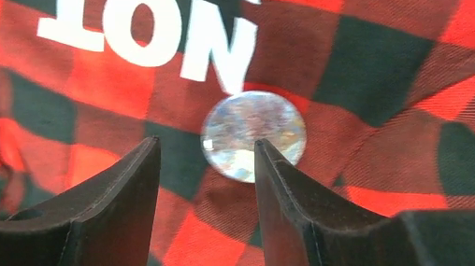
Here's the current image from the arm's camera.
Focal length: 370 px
**Question:** Would the garment at x=364, y=5 remain out ahead of the end effector after it moves 6 cm forward? Yes or no?
**Answer:** No.

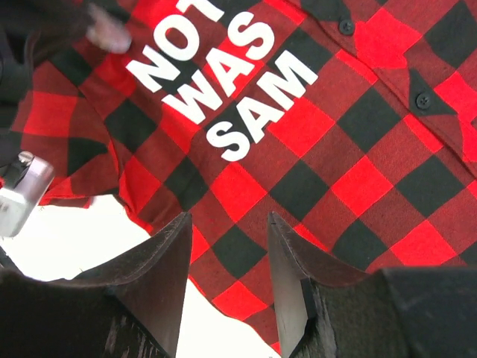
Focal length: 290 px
**Question:** Would the garment at x=361, y=153 remain out ahead of the end effector after it moves 3.9 cm forward? Yes or no?
**Answer:** Yes.

